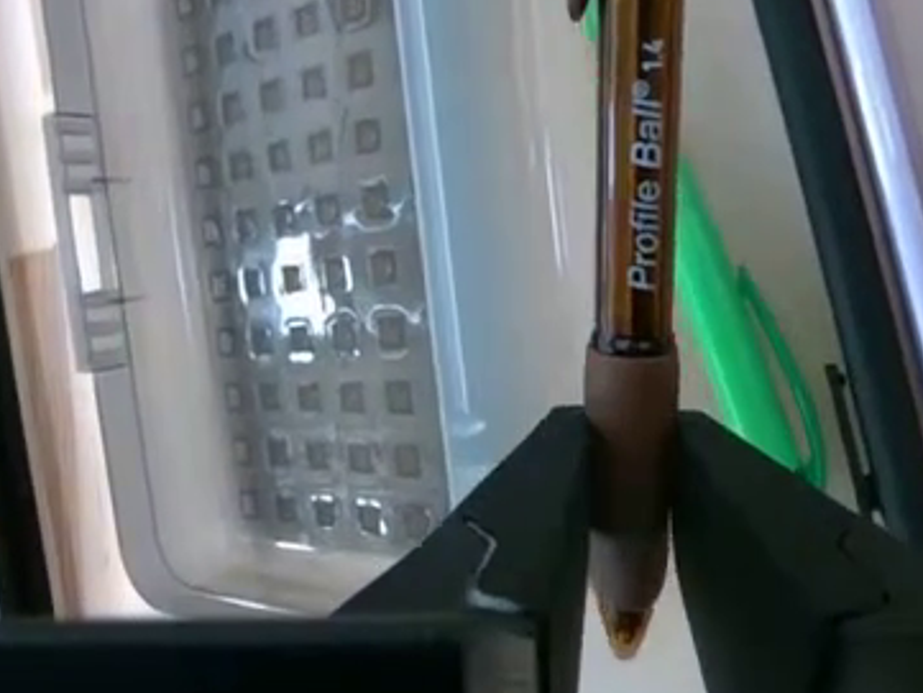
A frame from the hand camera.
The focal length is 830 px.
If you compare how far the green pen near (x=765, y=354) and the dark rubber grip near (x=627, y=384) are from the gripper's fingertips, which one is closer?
The dark rubber grip.
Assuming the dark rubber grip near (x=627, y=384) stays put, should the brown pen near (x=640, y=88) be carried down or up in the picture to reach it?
Down.
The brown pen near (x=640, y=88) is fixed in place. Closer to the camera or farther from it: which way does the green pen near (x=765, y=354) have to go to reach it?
Closer.
